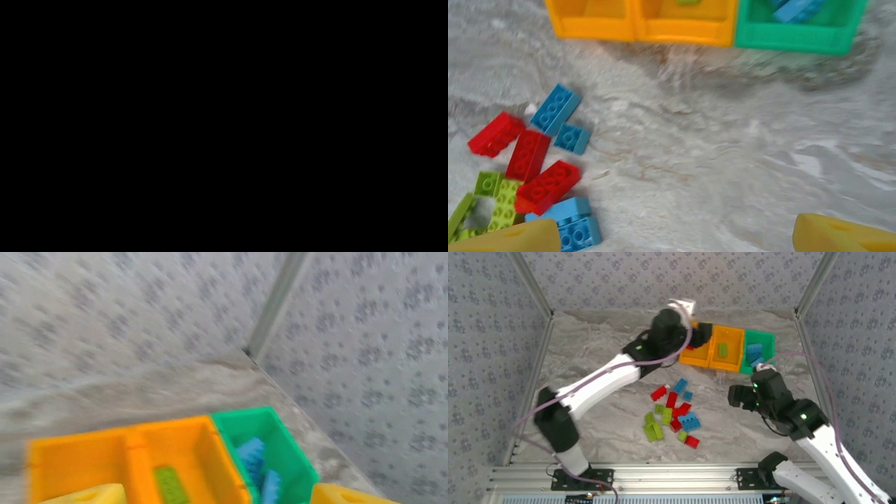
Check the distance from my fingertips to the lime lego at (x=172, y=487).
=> 35.0 cm
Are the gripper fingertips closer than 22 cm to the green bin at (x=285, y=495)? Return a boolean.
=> false
